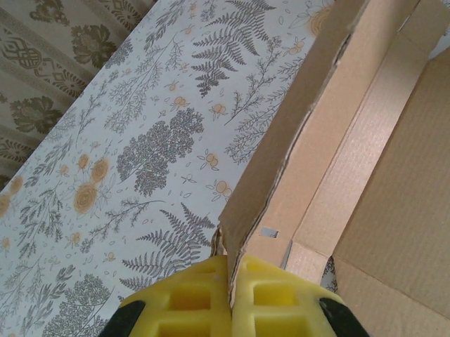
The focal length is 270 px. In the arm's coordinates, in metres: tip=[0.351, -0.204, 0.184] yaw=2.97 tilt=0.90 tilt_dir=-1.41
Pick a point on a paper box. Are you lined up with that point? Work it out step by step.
Paper box: pixel (365, 154)
Going straight down, the gripper lands at: (305, 272)
Gap right in the picture ≈ 0.060 m
Gap up in the picture ≈ 0.086 m
Picture right, in the arm's axes = (cos(yaw), sin(yaw)) = (cos(2.97), sin(2.97)) = (-0.985, 0.171)
Picture up, in the arm's axes = (-sin(yaw), cos(yaw)) = (-0.171, -0.985)
Move = gap right × picture right + gap up × picture up = 0.060 × (-0.985, 0.171) + 0.086 × (-0.171, -0.985) = (-0.074, -0.074) m
Goal = tip + move = (0.351, -0.204) + (-0.074, -0.074) = (0.277, -0.278) m
Distance to move = √((-0.074)² + (-0.074)²) = 0.105 m
Lined up (within 0.02 m)? 0.105 ≥ 0.02, so no
